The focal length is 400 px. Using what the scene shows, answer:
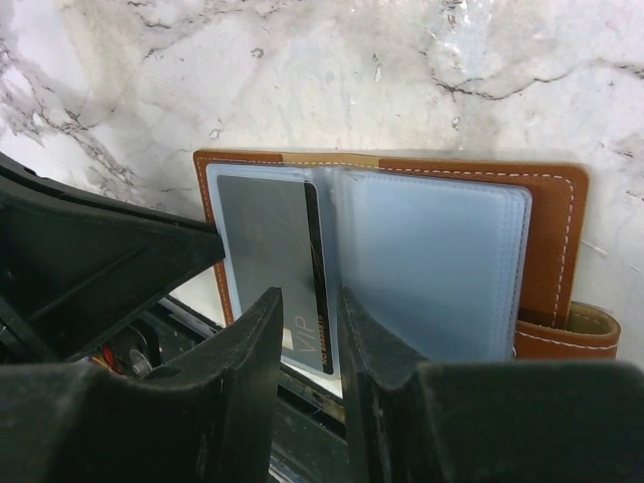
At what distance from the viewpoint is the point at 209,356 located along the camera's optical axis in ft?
0.27

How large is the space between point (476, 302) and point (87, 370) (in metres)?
0.11

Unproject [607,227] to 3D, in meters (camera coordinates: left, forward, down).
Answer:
(-0.075, 0.104, -0.004)

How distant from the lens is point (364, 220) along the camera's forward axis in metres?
0.13

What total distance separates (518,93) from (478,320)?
6.6 cm

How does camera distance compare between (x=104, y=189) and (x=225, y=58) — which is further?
(x=104, y=189)

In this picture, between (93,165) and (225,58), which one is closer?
(225,58)

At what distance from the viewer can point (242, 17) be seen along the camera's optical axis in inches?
5.73

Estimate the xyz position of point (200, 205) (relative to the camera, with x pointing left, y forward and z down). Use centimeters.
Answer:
(6.3, 20.2, -1.9)

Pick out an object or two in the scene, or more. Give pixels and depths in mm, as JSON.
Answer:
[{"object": "dark grey credit card", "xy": [265, 243], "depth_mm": 167}]

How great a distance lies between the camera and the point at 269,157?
162mm

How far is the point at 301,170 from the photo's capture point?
0.473ft

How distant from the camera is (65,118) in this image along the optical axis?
9.81 inches

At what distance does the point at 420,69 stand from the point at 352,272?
0.233ft

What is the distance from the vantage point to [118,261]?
0.16 metres

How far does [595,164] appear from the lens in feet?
0.33

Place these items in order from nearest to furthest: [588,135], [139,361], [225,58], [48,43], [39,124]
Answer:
[588,135], [225,58], [48,43], [39,124], [139,361]

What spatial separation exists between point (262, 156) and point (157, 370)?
10.8 cm
